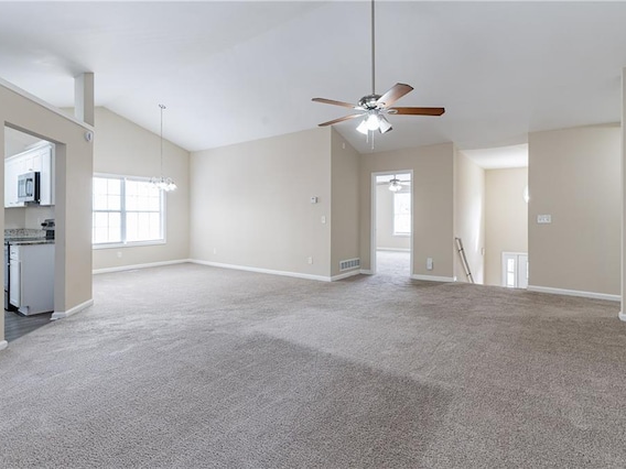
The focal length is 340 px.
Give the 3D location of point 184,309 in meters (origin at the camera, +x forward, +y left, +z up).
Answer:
(4.55, 1.71, -1.00)

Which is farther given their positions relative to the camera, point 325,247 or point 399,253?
point 399,253

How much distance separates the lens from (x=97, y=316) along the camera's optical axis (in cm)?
424

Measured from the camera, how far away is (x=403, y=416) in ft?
6.82

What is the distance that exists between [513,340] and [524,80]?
3.36 meters

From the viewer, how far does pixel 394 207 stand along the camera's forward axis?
12.7m

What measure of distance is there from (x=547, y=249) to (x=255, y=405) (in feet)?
17.9

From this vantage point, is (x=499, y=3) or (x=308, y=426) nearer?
(x=308, y=426)

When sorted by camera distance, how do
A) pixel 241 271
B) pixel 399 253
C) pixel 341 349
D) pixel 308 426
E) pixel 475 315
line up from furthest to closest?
pixel 399 253
pixel 241 271
pixel 475 315
pixel 341 349
pixel 308 426

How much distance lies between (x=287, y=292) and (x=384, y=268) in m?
3.42

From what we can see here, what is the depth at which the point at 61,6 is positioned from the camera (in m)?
3.19

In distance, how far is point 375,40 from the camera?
425 centimetres

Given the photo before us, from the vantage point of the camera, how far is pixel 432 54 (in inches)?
171

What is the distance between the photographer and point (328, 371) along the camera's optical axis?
2.70 metres

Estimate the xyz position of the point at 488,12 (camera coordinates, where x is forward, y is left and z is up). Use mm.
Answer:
(3596, -1833, 2317)

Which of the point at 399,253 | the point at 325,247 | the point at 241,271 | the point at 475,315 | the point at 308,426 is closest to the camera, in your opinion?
the point at 308,426

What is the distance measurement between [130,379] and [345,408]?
5.34 ft

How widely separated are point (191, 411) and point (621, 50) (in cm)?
546

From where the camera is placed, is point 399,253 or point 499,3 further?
point 399,253

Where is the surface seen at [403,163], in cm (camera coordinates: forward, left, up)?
(705, -186, 146)

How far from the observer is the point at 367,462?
168cm

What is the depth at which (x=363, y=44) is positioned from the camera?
4.37 metres

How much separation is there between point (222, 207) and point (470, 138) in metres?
5.67
